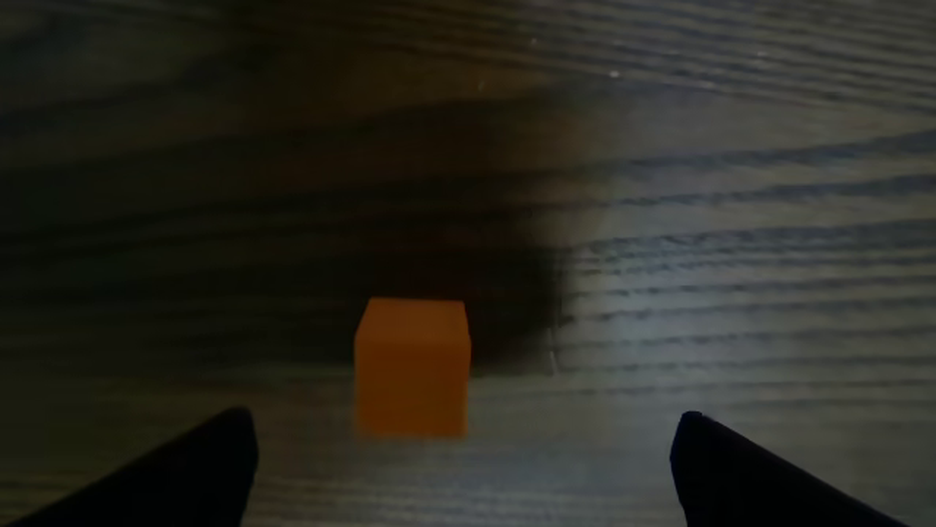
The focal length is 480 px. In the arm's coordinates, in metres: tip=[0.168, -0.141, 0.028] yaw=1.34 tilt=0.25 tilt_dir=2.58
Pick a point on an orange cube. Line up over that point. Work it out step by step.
Orange cube: pixel (413, 365)
Where the gripper would land: (457, 417)
Offset right in the image ≈ -0.010 m
Offset up in the image ≈ 0.012 m
Image right, in the arm's axes = (cos(yaw), sin(yaw)) = (cos(1.34), sin(1.34)) = (0.229, 0.973)
Image up, in the arm's axes = (-sin(yaw), cos(yaw)) = (-0.973, 0.229)
Move = offset right × image right + offset up × image up = -0.010 × (0.229, 0.973) + 0.012 × (-0.973, 0.229) = (-0.014, -0.007) m
New position = tip + move = (0.168, -0.141) + (-0.014, -0.007) = (0.154, -0.148) m
Distance to move = √((-0.014)² + (-0.007)²) = 0.016 m
Lined up before moving (within 0.02 m)? 0.016 < 0.02, so yes
